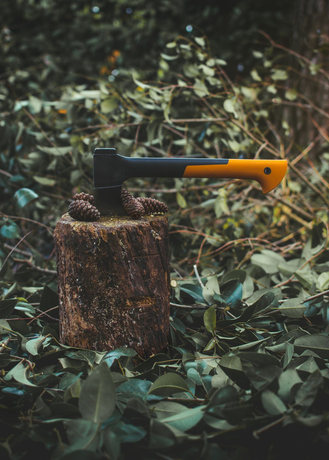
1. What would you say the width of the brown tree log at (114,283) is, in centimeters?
19.9
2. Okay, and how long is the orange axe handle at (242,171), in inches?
7.8
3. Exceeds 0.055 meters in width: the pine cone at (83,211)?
no
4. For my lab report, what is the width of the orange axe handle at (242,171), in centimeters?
3.7
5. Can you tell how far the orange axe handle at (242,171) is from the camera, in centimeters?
101.9
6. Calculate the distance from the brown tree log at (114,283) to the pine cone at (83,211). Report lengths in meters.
0.144
